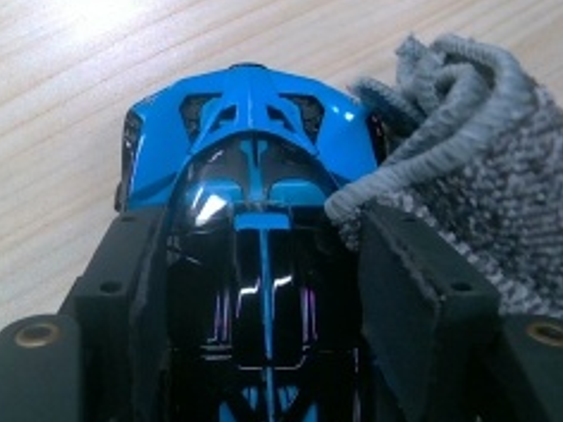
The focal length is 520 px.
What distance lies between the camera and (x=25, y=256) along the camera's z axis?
0.133 meters

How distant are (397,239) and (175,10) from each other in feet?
0.446

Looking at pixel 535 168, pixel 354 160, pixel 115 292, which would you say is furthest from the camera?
pixel 354 160

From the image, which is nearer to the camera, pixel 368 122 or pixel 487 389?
pixel 487 389

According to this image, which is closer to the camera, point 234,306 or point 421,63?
point 234,306

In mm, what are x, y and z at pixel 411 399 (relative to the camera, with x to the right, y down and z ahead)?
(19, 28, 79)

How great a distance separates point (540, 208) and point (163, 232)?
71 mm

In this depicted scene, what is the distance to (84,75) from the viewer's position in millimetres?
164

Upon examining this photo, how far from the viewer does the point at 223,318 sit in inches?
3.33

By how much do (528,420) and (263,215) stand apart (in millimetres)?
50

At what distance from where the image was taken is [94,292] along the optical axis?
68 mm

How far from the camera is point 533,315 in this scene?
0.245 feet

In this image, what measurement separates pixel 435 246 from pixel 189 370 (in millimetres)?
43

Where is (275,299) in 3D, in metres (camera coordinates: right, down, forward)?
(-0.001, 0.015, 0.086)

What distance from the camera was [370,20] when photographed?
190 millimetres

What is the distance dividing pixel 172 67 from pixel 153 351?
0.115 m

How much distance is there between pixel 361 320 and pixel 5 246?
0.322 feet

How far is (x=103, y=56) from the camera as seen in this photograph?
168 millimetres

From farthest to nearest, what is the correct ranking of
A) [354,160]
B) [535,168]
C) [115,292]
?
[354,160], [535,168], [115,292]

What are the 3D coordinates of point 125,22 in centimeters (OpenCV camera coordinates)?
(-5.5, -6.6, 17.7)

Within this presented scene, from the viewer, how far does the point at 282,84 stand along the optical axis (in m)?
0.136

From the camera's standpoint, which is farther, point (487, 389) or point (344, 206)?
point (344, 206)

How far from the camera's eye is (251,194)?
106 millimetres
